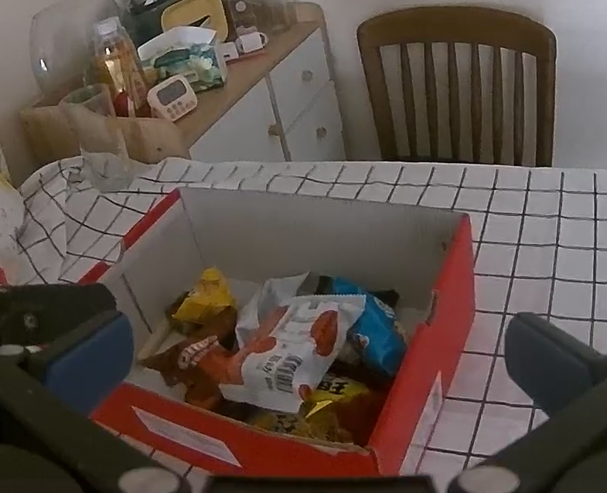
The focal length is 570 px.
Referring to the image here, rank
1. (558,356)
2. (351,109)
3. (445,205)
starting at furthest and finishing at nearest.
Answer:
(351,109) > (445,205) > (558,356)

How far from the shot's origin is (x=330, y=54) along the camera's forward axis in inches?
48.67

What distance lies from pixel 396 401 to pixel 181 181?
0.53 metres

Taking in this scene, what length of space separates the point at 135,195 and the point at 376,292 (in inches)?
15.38

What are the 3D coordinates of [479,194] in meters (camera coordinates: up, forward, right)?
(0.053, 0.583, 0.184)

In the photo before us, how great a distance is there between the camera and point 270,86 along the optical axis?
1.00 metres

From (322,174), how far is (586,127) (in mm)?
757

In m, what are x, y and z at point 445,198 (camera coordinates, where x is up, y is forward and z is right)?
(0.049, 0.589, 0.148)

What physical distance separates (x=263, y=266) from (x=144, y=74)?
46.6 centimetres

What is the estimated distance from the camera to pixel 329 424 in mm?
344

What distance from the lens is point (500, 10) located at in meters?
0.99

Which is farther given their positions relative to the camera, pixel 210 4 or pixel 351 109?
pixel 351 109

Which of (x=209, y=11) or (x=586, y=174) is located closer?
(x=586, y=174)

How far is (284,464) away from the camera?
0.996 ft

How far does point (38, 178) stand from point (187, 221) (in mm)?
340

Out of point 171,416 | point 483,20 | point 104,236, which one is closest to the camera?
point 171,416

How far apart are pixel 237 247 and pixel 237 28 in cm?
76.5

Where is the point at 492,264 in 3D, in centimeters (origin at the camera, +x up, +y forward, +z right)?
(-1.8, 49.5, 16.7)

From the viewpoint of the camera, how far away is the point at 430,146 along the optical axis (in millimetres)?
1262

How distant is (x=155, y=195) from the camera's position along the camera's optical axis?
28.06 inches

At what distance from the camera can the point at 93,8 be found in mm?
882

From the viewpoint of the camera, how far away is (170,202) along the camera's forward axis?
19.91 inches
